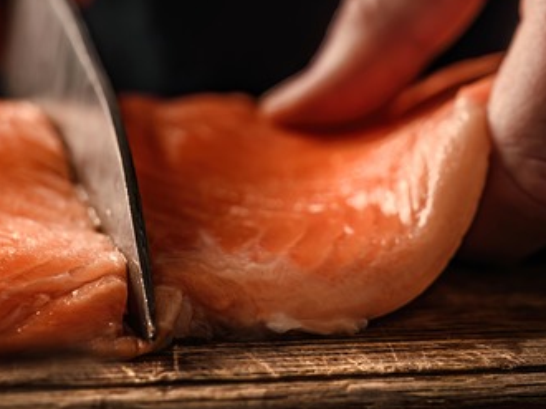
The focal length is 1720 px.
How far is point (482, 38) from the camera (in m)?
0.612
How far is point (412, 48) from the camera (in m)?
0.465
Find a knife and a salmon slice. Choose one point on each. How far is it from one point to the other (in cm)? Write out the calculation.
Knife: pixel (73, 101), depth ≈ 44.5 cm
Salmon slice: pixel (305, 207), depth ≈ 41.7 cm
Difference across the image ≈ 6.2 cm
Depth difference = 44.5 - 41.7 = 2.8 cm
Total distance = √(difference across the image² + depth difference²) = √(6.2² + 2.8²) = 6.8 cm
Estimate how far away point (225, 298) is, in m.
0.379
